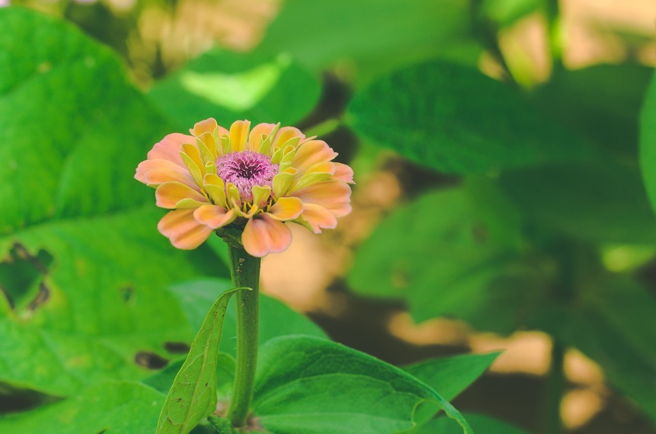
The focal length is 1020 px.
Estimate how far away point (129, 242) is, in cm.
38.3
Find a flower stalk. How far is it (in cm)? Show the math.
Position in the image: (244, 331)
Opposite edges: (243, 425), (244, 250)
Apparent size = √((244 − 243)² + (425 − 250)²) = 175 px
Physical size ≈ 4.4 cm
Distance = focal length × physical size ÷ apparent size = 1020 × 4.4 ÷ 175 = 25.6 cm
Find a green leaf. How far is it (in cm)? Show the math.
Position in the image: (458, 120)
Opposite edges: (353, 99), (591, 151)
Apparent size = √((591 − 353)² + (151 − 99)²) = 244 px
Physical size ≈ 9.5 cm
Distance = focal length × physical size ÷ apparent size = 1020 × 9.5 ÷ 244 = 39.7 cm
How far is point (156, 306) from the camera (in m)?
0.38
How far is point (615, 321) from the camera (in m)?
0.49
